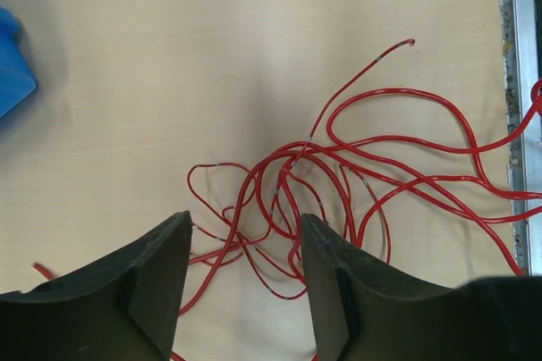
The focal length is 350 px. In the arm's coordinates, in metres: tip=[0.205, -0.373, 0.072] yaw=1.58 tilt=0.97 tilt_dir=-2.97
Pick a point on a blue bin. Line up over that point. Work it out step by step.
Blue bin: pixel (2, 81)
Going straight down, the gripper lands at: (271, 214)
Error right in the image: about -0.143 m
Error up in the image: about 0.076 m
Image right, in the arm's axes = (cos(yaw), sin(yaw)) = (cos(1.58), sin(1.58)) = (-0.009, 1.000)
Image up, in the arm's axes = (-sin(yaw), cos(yaw)) = (-1.000, -0.009)
Move = error right * image right + error up * image up = -0.143 * (-0.009, 1.000) + 0.076 * (-1.000, -0.009) = (-0.075, -0.144) m
New position = tip + move = (0.205, -0.373) + (-0.075, -0.144) = (0.130, -0.517) m
Distance to move = sqrt((-0.075)^2 + (-0.144)^2) = 0.162 m
Lined up before the move (within 0.02 m)? 0.162 >= 0.02, so no
